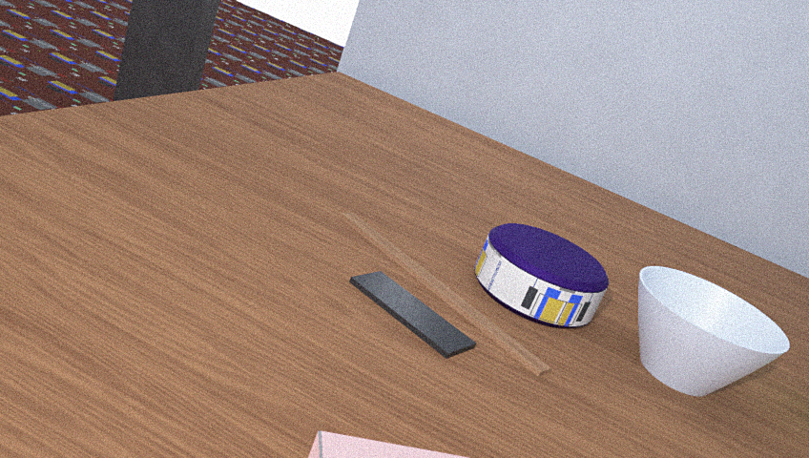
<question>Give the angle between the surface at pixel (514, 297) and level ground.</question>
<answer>90°</answer>
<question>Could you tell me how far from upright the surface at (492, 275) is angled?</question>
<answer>0°</answer>
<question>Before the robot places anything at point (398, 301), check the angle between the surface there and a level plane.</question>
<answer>0°</answer>
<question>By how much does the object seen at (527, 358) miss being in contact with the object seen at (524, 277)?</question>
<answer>2.6 cm</answer>
